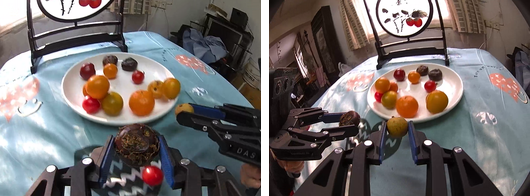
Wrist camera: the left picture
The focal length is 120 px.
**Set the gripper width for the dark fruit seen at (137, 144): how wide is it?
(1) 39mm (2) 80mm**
1

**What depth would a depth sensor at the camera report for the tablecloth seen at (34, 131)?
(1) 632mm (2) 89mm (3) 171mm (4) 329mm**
3

